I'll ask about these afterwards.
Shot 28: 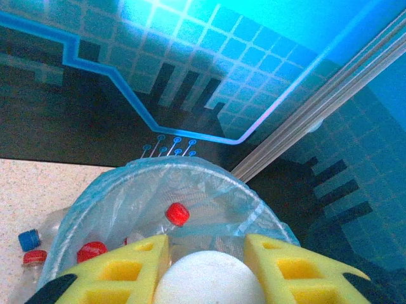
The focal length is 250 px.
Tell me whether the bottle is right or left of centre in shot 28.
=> left
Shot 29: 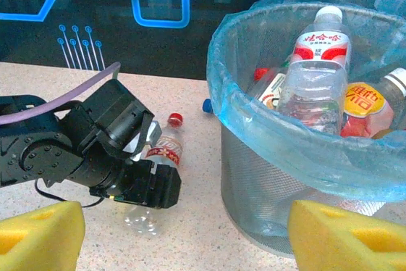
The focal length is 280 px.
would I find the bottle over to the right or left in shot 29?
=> right
